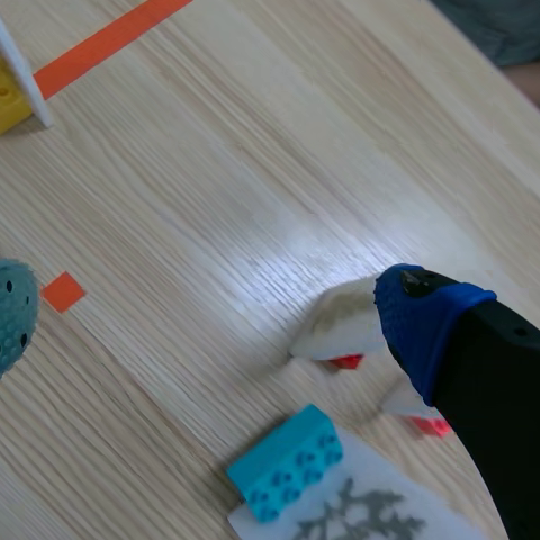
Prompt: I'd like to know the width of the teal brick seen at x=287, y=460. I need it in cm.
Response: 3.7 centimetres or so.

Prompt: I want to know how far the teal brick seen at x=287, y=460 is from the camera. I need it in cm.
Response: The camera is 24.3 centimetres from the teal brick seen at x=287, y=460.

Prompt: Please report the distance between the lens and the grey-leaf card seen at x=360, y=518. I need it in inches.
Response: 9.1 inches, roughly.

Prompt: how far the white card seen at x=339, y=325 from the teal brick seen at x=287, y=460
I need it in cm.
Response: Approximately 8.0 centimetres.

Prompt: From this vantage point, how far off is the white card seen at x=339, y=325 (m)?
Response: 0.250 metres or so.

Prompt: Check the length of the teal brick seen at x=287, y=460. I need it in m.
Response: 0.064 metres end to end.

